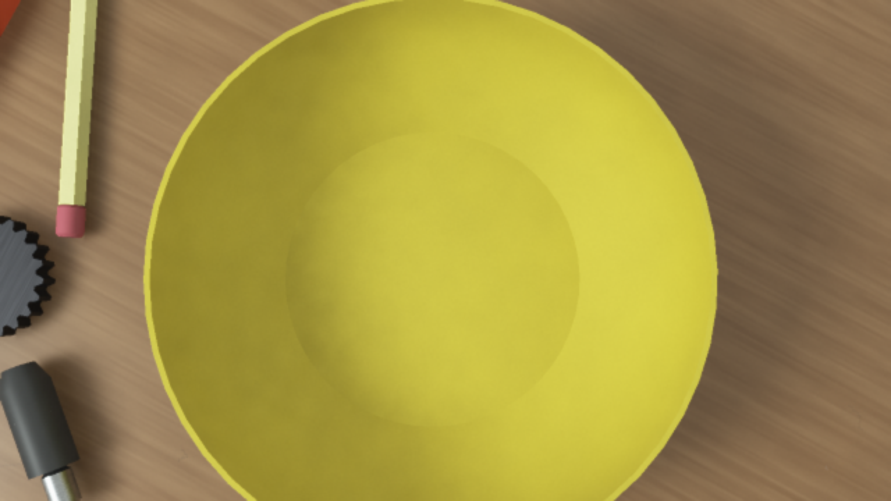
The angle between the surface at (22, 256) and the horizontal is 0 degrees.
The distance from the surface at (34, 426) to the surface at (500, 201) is 17.6 centimetres.
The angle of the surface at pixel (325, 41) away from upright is 14 degrees.
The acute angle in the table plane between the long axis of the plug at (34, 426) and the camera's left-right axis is 69 degrees.
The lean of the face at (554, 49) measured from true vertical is 14 degrees.
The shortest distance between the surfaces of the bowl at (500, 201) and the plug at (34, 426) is 6.0 centimetres.
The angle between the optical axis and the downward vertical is 3 degrees.
